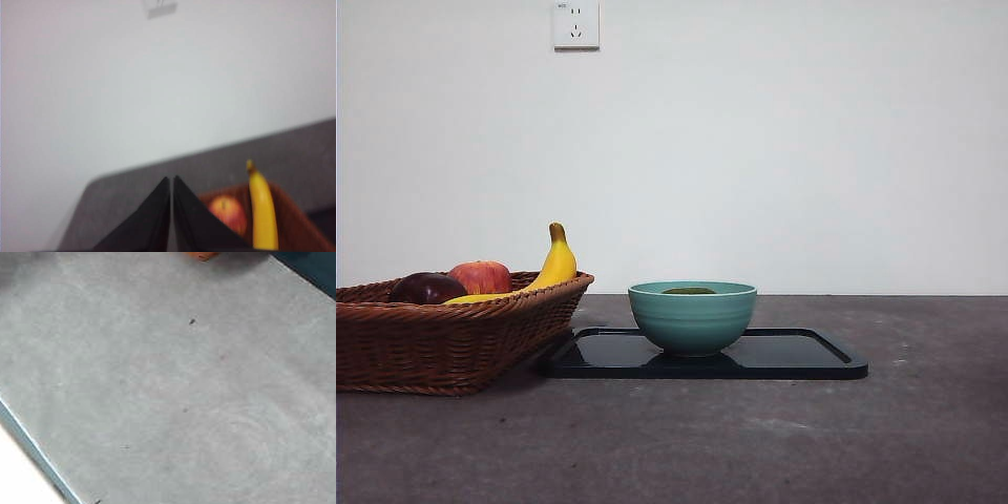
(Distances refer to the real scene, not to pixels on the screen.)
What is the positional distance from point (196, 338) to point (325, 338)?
98 mm

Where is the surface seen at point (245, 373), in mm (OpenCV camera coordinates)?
(56, -3, 405)

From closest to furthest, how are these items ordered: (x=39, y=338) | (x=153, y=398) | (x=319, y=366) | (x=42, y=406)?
(x=319, y=366), (x=153, y=398), (x=42, y=406), (x=39, y=338)

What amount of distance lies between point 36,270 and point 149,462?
224mm

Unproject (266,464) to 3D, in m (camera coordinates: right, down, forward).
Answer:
(0.066, 0.058, 0.367)

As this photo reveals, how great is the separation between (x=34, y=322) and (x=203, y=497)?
0.22 meters

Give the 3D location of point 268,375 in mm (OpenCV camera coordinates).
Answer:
(73, -3, 398)

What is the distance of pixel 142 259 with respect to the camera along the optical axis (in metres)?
0.49

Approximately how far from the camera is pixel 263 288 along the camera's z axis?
0.44m

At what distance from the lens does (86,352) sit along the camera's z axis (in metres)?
0.46

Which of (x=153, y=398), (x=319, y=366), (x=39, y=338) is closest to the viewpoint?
(x=319, y=366)

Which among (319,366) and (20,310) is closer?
(319,366)

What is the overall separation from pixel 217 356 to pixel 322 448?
0.358 feet

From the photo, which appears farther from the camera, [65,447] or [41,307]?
[41,307]

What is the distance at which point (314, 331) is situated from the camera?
40.4 centimetres

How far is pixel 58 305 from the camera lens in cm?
49.5

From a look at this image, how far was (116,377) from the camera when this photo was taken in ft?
1.45

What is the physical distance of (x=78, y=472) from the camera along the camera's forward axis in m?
0.41

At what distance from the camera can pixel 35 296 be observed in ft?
1.67

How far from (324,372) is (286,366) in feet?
0.09

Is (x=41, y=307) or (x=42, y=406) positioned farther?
(x=41, y=307)

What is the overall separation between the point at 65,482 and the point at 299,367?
18.8 centimetres

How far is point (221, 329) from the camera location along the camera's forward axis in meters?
0.43
